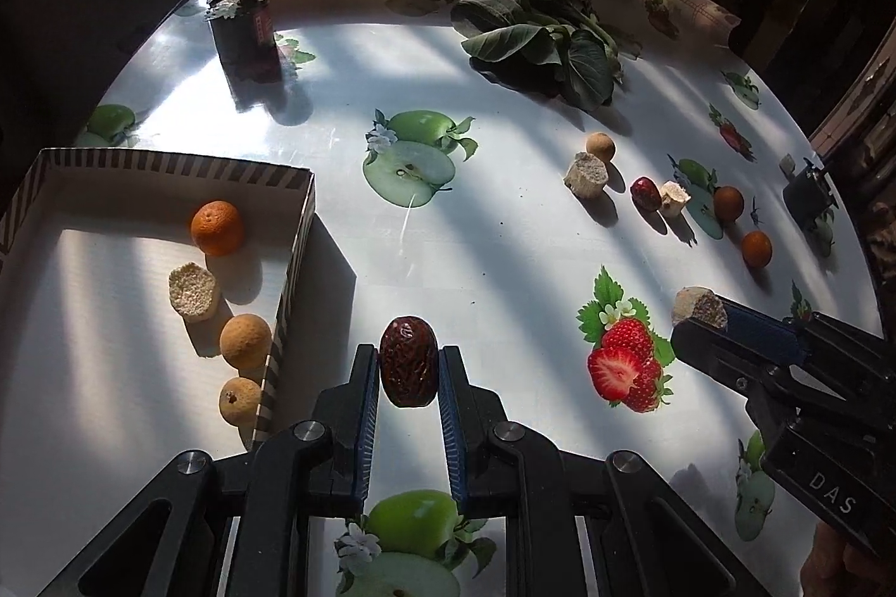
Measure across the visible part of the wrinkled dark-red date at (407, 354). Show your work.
True size ≈ 2.9 cm
Opposite edges: (407, 316), (409, 407)
Size in the image = √((409 − 407)² + (407 − 316)²) = 91 px
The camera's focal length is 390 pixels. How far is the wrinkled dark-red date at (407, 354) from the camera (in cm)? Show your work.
Distance from the camera = focal length × true size ÷ size in the image = 390 × 2.9 ÷ 91 = 12.4 cm
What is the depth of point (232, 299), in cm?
20.1
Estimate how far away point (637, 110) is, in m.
0.32
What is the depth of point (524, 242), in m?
0.23
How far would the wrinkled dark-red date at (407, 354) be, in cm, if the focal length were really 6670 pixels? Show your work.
Distance from the camera = focal length × true size ÷ size in the image = 6670 × 2.9 ÷ 91 = 212.6 cm
